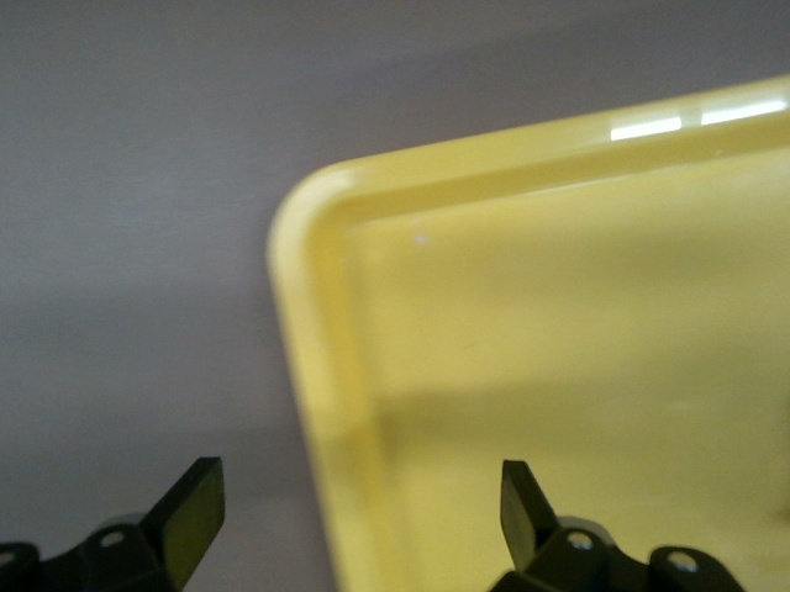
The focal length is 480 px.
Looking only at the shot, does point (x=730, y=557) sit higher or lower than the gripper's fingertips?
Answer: In the shot, point (x=730, y=557) appears lower than the gripper's fingertips.
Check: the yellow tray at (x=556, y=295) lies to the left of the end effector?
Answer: no
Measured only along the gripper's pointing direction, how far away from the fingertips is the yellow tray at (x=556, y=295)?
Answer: About 2.3 inches along the axis.
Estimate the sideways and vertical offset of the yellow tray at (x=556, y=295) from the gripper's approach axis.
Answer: Go 3.3 inches to the right and 2.1 inches up.
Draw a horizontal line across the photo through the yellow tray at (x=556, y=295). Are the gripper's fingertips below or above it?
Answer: The gripper's fingertips appear below the yellow tray at (x=556, y=295) in the photo.
